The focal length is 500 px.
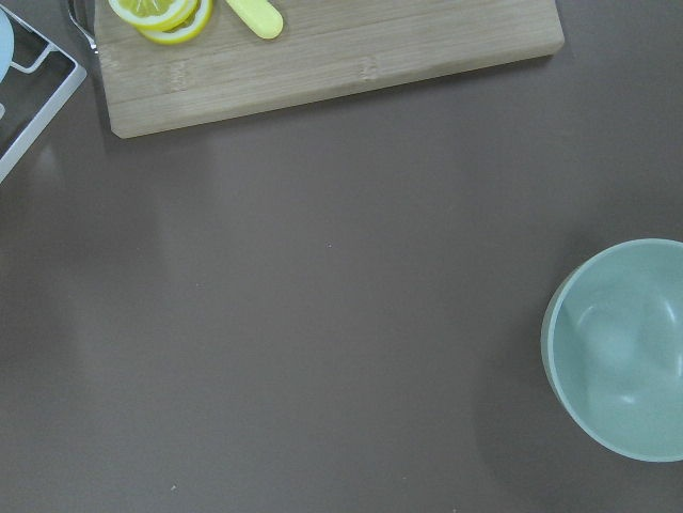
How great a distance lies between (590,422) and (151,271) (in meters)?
0.31

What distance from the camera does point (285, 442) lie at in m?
0.34

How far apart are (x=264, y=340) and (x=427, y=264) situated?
0.13 metres

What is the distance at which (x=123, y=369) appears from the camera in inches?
13.59

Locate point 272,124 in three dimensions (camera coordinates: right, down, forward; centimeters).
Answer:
(-5.0, -9.7, 35.9)

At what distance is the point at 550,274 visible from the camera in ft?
1.17

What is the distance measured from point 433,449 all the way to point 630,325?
16.4 centimetres

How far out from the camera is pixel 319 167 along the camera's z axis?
357 millimetres

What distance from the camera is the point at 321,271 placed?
35.2 cm

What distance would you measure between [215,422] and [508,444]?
0.673ft

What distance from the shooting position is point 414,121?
1.183ft

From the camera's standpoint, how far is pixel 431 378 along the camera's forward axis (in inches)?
13.74

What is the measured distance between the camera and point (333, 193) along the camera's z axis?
35.6 cm

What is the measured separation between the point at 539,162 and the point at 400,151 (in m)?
0.10

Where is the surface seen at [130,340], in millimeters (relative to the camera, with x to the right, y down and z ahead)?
(-147, 56, 347)

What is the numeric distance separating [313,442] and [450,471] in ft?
0.32

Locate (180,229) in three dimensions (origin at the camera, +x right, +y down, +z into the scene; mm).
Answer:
(-114, -21, 352)

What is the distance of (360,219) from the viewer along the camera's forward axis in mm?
355
